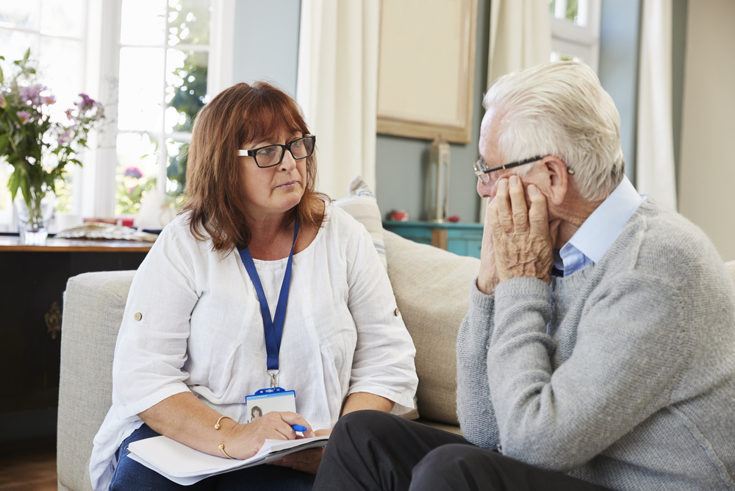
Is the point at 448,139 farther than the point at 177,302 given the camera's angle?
Yes

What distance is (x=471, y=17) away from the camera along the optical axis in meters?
3.92

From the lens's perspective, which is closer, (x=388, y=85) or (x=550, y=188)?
(x=550, y=188)

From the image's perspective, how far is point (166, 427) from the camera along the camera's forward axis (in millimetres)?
1302

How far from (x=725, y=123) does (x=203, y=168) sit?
5.09 metres

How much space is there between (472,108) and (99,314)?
3025 millimetres

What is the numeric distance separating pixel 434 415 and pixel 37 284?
165 centimetres

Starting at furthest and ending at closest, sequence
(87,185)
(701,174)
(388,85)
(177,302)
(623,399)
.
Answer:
(701,174) → (388,85) → (87,185) → (177,302) → (623,399)

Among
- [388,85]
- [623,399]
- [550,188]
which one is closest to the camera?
[623,399]

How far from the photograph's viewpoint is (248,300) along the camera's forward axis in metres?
1.38

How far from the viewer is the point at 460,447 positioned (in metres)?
0.89

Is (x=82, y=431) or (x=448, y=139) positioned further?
(x=448, y=139)

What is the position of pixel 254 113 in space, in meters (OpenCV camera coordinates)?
(-0.26, -0.30, 1.44)

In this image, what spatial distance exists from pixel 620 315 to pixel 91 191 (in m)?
2.73

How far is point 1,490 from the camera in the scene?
2123 mm

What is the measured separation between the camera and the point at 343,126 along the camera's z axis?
3.28m

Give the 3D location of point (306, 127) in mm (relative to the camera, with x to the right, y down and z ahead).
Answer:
(-148, -287, 1529)

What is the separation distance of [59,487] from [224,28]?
2.28m

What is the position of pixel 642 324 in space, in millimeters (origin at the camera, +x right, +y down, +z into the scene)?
(364, 104, 827)

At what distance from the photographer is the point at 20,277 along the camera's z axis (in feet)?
7.85

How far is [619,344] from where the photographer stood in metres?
0.83

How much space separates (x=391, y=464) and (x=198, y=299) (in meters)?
0.59

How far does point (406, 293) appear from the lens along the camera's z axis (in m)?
1.84
